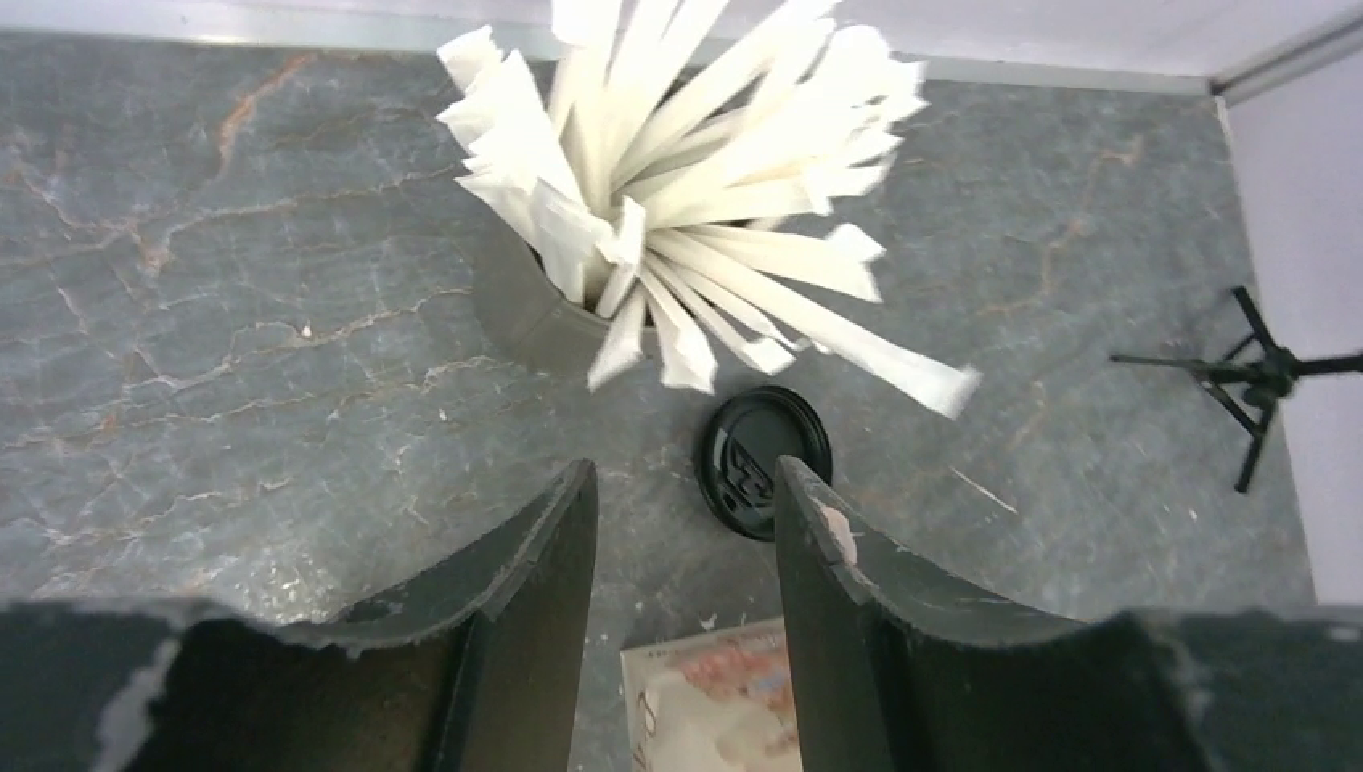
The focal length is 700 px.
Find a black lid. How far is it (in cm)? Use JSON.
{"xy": [764, 427], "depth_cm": 43.1}
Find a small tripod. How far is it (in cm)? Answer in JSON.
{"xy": [1270, 373], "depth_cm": 54.0}
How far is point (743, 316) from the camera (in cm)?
22.7
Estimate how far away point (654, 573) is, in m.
0.411
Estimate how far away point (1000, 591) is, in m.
0.506
